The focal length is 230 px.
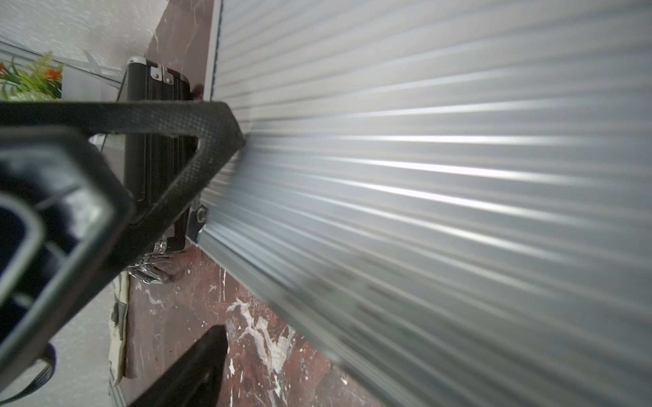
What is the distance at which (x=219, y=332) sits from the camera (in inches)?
3.45

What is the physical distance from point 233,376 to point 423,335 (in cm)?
20.1

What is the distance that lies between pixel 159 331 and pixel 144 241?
34.0 cm

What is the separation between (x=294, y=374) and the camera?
0.15 metres

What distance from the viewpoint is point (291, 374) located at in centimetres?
15.4

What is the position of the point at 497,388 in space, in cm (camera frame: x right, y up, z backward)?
(4.7, -4.5, -5.9)

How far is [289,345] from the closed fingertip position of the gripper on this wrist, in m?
0.07

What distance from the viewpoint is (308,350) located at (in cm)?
14.4

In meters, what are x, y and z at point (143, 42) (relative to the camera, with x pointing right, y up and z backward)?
(-0.401, 0.346, -0.523)

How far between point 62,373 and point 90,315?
127 millimetres

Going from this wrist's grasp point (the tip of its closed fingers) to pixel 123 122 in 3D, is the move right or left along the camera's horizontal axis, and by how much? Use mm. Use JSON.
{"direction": "left", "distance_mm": 69}

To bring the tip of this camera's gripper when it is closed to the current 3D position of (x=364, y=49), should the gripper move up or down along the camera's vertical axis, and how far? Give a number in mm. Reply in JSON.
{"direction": "up", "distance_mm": 98}

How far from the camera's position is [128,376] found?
492 mm

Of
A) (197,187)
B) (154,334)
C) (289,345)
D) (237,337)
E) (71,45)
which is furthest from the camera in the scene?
(71,45)

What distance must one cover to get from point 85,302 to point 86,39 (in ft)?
2.34

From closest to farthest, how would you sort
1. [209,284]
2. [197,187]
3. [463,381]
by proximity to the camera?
[463,381], [197,187], [209,284]

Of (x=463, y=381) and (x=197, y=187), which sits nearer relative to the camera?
(x=463, y=381)

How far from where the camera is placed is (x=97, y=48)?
536 mm

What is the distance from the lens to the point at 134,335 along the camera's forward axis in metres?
0.46

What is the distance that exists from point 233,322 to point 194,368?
150mm

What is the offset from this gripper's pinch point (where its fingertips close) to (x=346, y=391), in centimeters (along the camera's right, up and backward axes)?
(1.4, -4.4, -2.9)

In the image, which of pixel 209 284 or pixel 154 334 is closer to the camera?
pixel 209 284

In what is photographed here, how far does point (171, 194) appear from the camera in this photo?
0.09m

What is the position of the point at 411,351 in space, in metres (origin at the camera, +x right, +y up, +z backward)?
(0.029, -0.043, -0.072)

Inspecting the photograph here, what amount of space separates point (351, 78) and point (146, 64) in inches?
11.50

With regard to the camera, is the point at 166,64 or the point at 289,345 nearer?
the point at 289,345

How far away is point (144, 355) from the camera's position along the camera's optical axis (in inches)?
16.03
